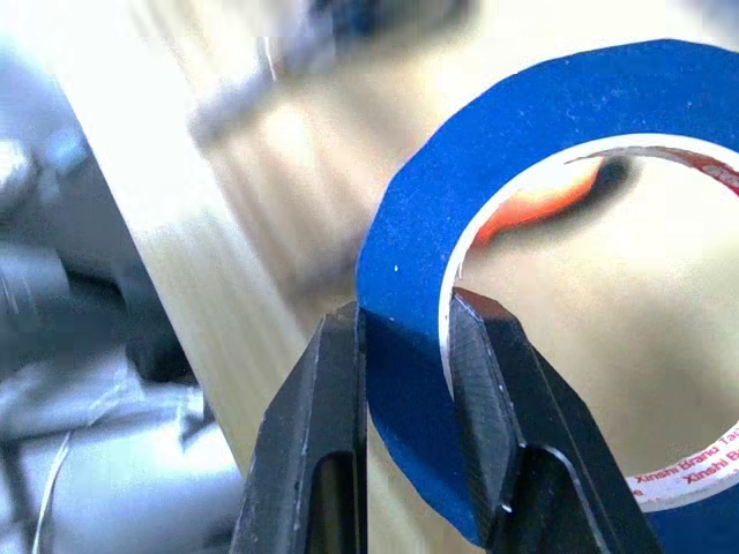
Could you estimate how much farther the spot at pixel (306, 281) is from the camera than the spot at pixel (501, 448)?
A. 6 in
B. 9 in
A

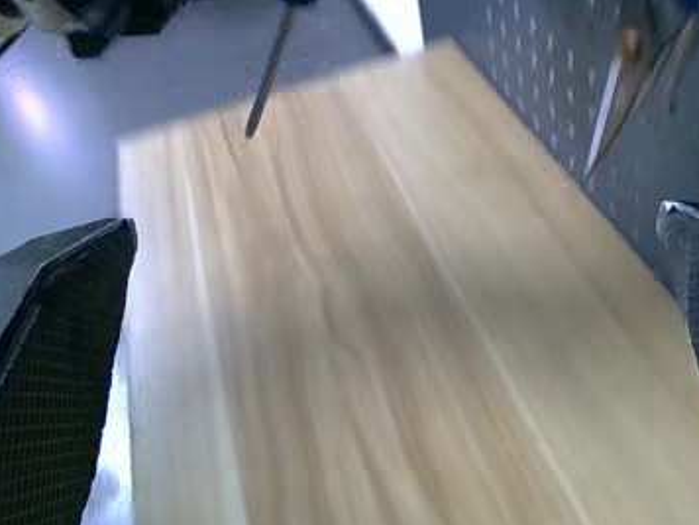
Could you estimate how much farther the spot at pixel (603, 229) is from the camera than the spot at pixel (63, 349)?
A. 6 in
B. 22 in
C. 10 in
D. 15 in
D

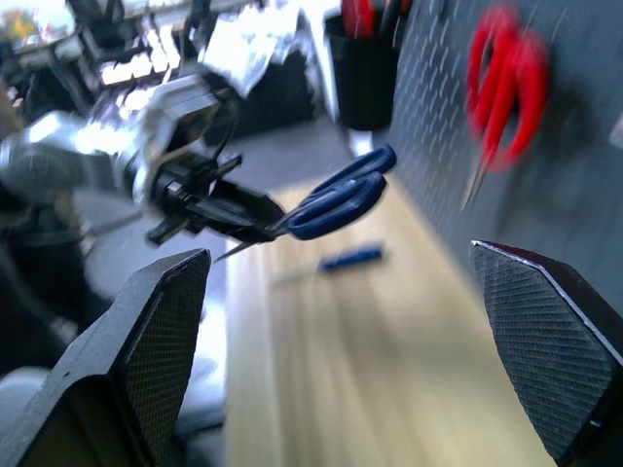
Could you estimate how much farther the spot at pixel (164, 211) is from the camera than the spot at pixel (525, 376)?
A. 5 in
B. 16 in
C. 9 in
C

